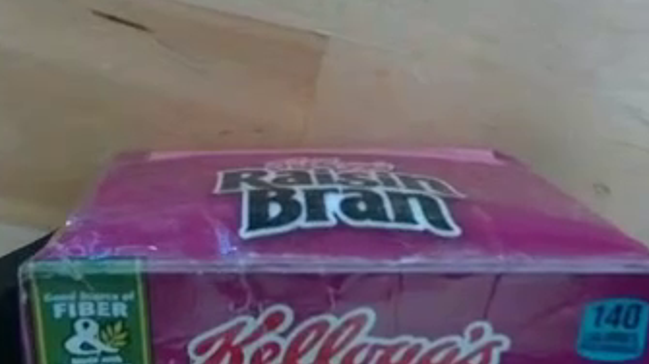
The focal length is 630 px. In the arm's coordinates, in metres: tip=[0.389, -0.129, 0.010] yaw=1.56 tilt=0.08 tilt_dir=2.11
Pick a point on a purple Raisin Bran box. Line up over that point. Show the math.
Purple Raisin Bran box: pixel (349, 324)
Going straight down, the gripper lands at: (315, 254)
Offset right in the image ~ -0.003 m
Offset up in the image ~ 0.012 m, after correcting for the viewing angle (in raw pixels, the point is below the landing spot)
Image right, in the arm's axes = (cos(yaw), sin(yaw)) = (cos(1.56), sin(1.56)) = (0.011, 1.000)
Image up, in the arm's axes = (-sin(yaw), cos(yaw)) = (-1.000, 0.011)
Move = offset right * image right + offset up * image up = -0.003 * (0.011, 1.000) + 0.012 * (-1.000, 0.011) = (-0.012, -0.003) m
New position = tip + move = (0.389, -0.129) + (-0.012, -0.003) = (0.377, -0.132) m
Distance to move = sqrt((-0.012)**2 + (-0.003)**2) = 0.012 m
Lined up to begin with (within 0.02 m)? 0.012 < 0.02, so yes
